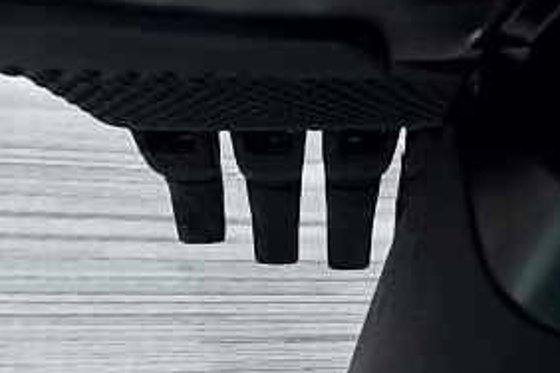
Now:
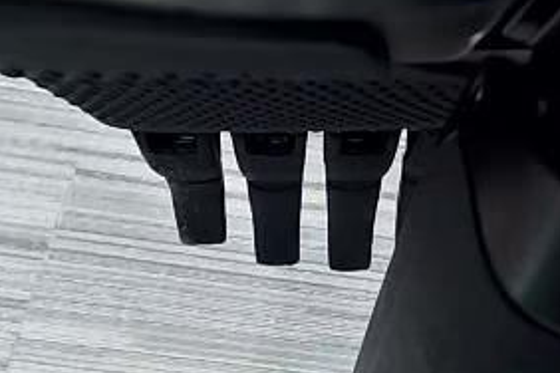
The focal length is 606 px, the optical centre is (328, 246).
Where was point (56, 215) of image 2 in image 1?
out of view
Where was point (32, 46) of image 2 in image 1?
on the gripper
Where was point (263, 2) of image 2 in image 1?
on the gripper
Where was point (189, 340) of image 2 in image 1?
out of view
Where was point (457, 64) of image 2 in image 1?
on the gripper
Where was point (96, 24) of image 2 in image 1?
on the gripper
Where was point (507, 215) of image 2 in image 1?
on the gripper
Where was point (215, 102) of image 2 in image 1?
on the gripper
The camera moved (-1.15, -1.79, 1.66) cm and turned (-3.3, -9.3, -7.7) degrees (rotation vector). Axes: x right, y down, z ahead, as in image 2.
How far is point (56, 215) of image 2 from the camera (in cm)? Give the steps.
Match in image 1: out of view, so can't triangulate
Depth by eye: about 61.4 cm
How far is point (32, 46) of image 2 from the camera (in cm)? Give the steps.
Match in image 1: it moves with the camera, so can't triangulate
Depth by eye: about 6.0 cm
